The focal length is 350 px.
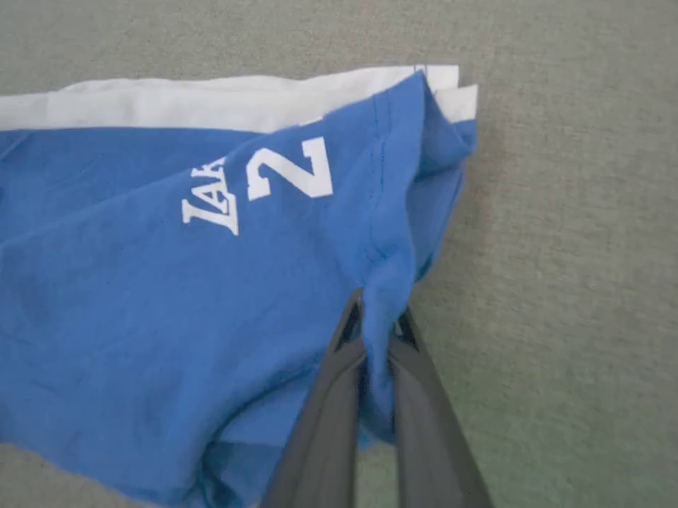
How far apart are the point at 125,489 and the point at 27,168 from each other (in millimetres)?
135

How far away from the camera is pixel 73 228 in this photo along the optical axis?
0.447 feet

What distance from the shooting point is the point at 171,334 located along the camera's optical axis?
12.0 centimetres

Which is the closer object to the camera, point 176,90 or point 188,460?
point 188,460

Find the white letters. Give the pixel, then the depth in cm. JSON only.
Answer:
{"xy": [210, 207], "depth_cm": 12.5}

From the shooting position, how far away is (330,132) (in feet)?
0.382

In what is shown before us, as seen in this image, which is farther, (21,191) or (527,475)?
(21,191)

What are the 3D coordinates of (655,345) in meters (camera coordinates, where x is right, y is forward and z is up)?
(0.101, 0.099, -0.030)

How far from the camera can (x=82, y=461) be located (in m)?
0.116

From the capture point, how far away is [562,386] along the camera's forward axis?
10.2 centimetres

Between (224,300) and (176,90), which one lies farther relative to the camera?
(176,90)

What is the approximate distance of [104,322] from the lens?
0.417ft

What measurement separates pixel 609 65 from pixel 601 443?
0.510ft

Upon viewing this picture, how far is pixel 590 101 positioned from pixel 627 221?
0.058 m

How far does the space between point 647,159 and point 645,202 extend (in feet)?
0.064

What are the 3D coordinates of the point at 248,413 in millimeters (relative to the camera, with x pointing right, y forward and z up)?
(-27, 107, -48)

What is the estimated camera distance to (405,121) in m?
0.106

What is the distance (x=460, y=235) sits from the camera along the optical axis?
0.409ft
